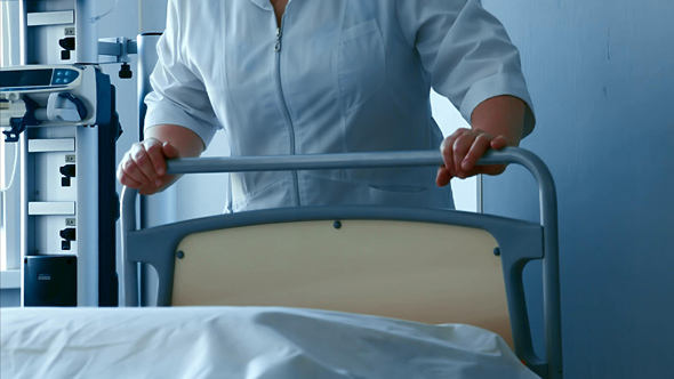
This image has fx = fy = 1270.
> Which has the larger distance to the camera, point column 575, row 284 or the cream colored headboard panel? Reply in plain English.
That would be point column 575, row 284.
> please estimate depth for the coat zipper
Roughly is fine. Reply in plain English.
2.6 m or so.
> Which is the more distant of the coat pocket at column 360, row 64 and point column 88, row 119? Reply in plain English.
I'd go with point column 88, row 119.
